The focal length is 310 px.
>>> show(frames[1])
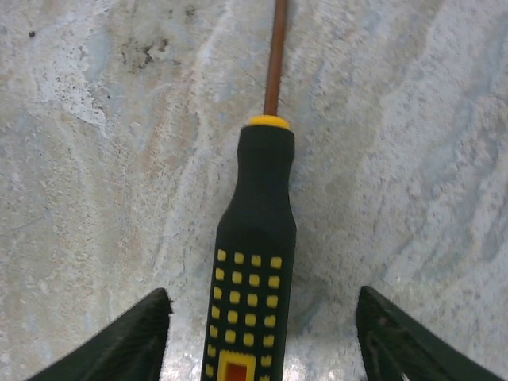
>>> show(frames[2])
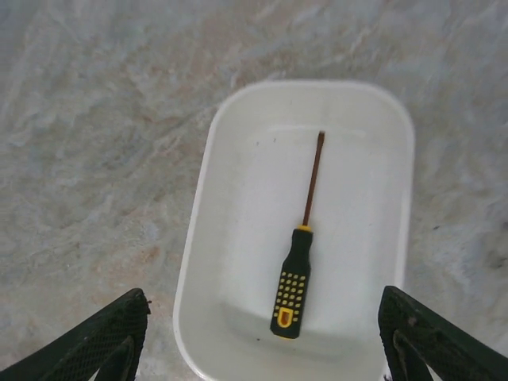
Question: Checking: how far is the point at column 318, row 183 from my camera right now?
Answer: roughly 29.9 centimetres

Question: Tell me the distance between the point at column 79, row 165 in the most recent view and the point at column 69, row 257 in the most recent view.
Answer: roughly 11.3 centimetres

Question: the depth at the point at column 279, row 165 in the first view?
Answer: roughly 9.7 centimetres

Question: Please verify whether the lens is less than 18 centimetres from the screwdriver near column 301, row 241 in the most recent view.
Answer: nope

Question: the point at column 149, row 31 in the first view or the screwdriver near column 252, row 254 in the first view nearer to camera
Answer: the screwdriver near column 252, row 254 in the first view

